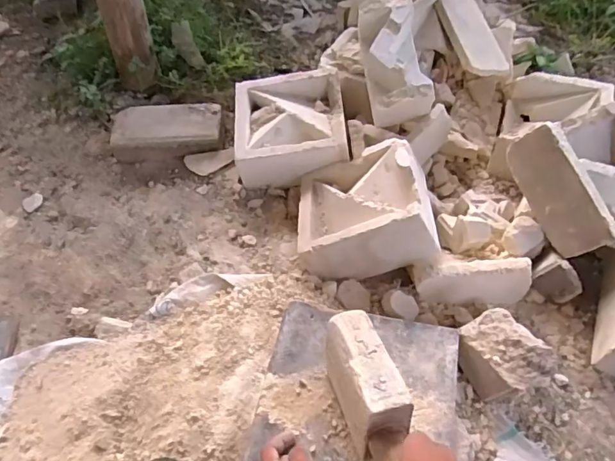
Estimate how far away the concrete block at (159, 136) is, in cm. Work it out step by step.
Opposite edges: (110, 136), (223, 126)
Real span ≈ 22.7 cm
Span in pixels = √((223 - 110)² + (136 - 126)²) = 113 px
Focal length ≈ 500 px
Depth = focal length · real span / span in pixels = 500 · 22.7 / 113 = 100.4 cm
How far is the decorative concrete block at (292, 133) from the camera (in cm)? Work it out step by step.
Opposite edges: (293, 72), (293, 185)
Real span ≈ 21.3 cm
Span in pixels = 185 - 72 = 113 px
Depth = focal length · real span / span in pixels = 500 · 21.3 / 113 = 94.2 cm
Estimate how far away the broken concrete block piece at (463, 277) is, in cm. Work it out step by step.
Opposite edges: (412, 278), (532, 281)
Real span ≈ 18.3 cm
Span in pixels = √((532 - 412)² + (281 - 278)²) = 120 px
Depth = focal length · real span / span in pixels = 500 · 18.3 / 120 = 76.2 cm
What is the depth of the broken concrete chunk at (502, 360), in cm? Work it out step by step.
Opposite edges: (490, 308), (540, 386)
Real span ≈ 12.6 cm
Span in pixels = √((540 - 490)² + (386 - 308)²) = 93 px
Depth = focal length · real span / span in pixels = 500 · 12.6 / 93 = 67.7 cm
